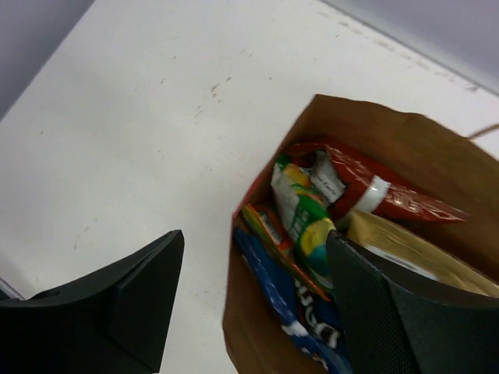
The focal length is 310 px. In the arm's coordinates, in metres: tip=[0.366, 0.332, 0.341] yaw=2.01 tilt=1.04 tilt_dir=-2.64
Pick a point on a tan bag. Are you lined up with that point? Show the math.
Tan bag: pixel (409, 253)
Going straight down, the gripper lands at: (269, 235)
Offset right in the picture ≈ 0.111 m
Offset up in the picture ≈ -0.016 m
Picture right, in the arm's axes = (cos(yaw), sin(yaw)) = (cos(2.01), sin(2.01)) = (-0.425, 0.905)
Picture up, in the arm's axes = (-sin(yaw), cos(yaw)) = (-0.905, -0.425)
Move = offset right × picture right + offset up × picture up = 0.111 × (-0.425, 0.905) + (-0.016) × (-0.905, -0.425) = (-0.033, 0.107) m
New position = tip + move = (0.366, 0.332) + (-0.033, 0.107) = (0.333, 0.439) m
Length of the move = √((-0.033)² + 0.107²) = 0.112 m
Lined up (within 0.02 m)? 0.112 ≥ 0.02, so no
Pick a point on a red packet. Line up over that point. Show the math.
Red packet: pixel (383, 193)
Going straight down, the gripper lands at: (269, 235)
Offset right in the picture ≈ 0.099 m
Offset up in the picture ≈ 0.035 m
Picture right, in the arm's axes = (cos(yaw), sin(yaw)) = (cos(2.01), sin(2.01)) = (-0.425, 0.905)
Picture up, in the arm's axes = (-sin(yaw), cos(yaw)) = (-0.905, -0.425)
Move = offset right × picture right + offset up × picture up = 0.099 × (-0.425, 0.905) + 0.035 × (-0.905, -0.425) = (-0.074, 0.075) m
New position = tip + move = (0.366, 0.332) + (-0.074, 0.075) = (0.292, 0.407) m
Length of the move = √((-0.074)² + 0.075²) = 0.105 m
Already lined up (within 0.02 m)? 0.105 ≥ 0.02, so no
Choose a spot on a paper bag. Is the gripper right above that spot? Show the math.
Paper bag: pixel (405, 149)
Going straight down, the gripper lands at: (269, 235)
Offset right in the picture ≈ 0.115 m
Offset up in the picture ≈ 0.070 m
Picture right, in the arm's axes = (cos(yaw), sin(yaw)) = (cos(2.01), sin(2.01)) = (-0.425, 0.905)
Picture up, in the arm's axes = (-sin(yaw), cos(yaw)) = (-0.905, -0.425)
Move = offset right × picture right + offset up × picture up = 0.115 × (-0.425, 0.905) + 0.070 × (-0.905, -0.425) = (-0.112, 0.074) m
New position = tip + move = (0.366, 0.332) + (-0.112, 0.074) = (0.254, 0.406) m
Length of the move = √((-0.112)² + 0.074²) = 0.134 m
Lined up (within 0.02 m)? 0.134 ≥ 0.02, so no
